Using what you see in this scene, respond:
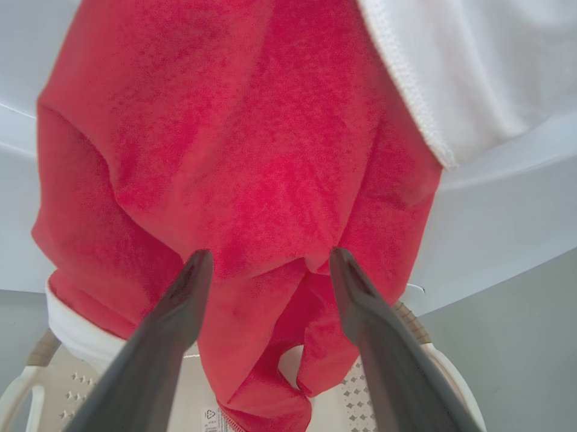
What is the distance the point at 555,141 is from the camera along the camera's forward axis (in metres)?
0.13

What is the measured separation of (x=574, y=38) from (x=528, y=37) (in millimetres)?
17

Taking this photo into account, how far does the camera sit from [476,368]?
15.82 inches

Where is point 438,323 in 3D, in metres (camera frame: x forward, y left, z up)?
(0.422, -0.208, -0.149)

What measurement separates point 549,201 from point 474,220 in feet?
0.12

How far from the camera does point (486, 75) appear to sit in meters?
0.11

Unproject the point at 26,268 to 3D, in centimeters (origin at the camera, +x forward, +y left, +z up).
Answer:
(22.7, 21.9, -4.5)

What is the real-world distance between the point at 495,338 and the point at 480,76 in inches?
18.12

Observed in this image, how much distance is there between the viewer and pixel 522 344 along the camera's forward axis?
44.8cm

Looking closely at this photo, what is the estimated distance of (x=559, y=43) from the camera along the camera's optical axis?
105 mm

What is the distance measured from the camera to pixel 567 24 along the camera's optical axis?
0.328 feet

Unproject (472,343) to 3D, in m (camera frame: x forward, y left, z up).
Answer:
(0.421, -0.254, -0.177)

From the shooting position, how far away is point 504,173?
14.3 cm

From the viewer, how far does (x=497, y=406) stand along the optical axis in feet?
1.25

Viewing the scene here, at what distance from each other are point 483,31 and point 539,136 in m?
0.06

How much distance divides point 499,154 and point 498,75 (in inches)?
1.70

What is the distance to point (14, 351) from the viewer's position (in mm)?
269

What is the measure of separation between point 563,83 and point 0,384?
1.501 ft
